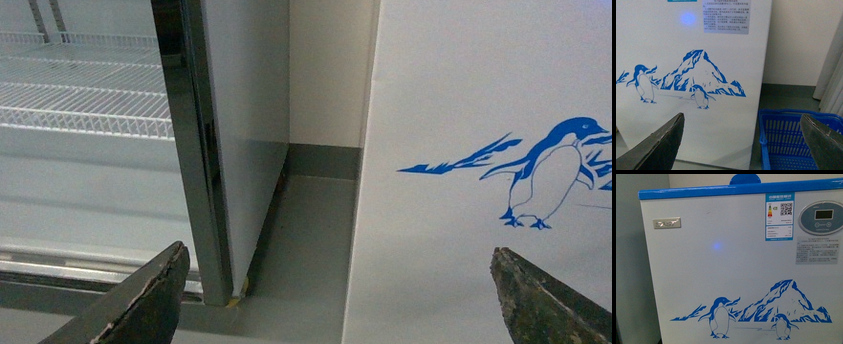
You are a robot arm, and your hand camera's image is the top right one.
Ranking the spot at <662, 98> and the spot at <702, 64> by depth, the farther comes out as the spot at <662, 98>.
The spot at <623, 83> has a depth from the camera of 41.2 cm.
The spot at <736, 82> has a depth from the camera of 36.6 cm.
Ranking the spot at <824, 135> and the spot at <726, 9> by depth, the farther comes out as the spot at <726, 9>.
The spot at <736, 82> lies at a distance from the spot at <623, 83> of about 33.4 cm.
